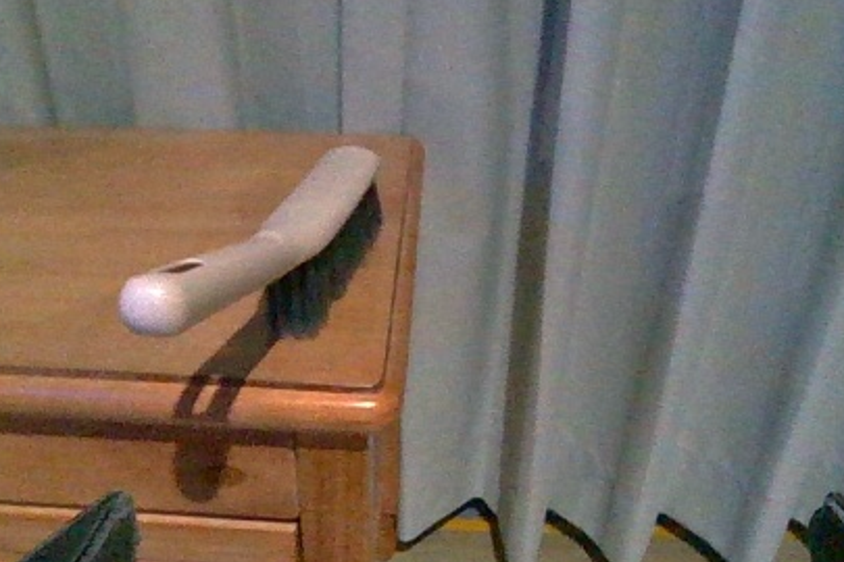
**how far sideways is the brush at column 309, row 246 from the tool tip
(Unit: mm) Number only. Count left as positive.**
+55

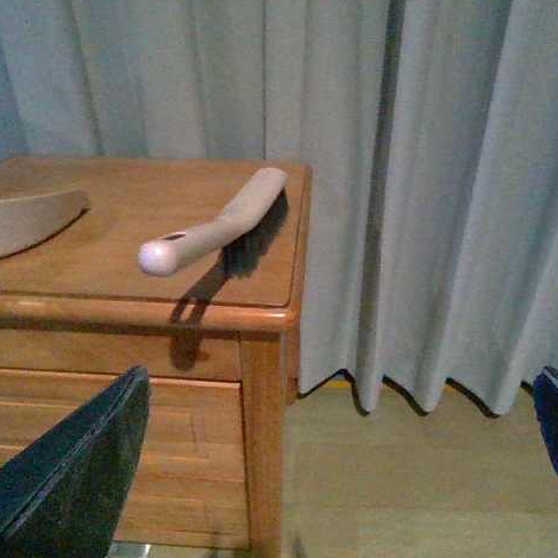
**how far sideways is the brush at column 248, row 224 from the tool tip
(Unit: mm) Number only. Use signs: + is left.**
+55

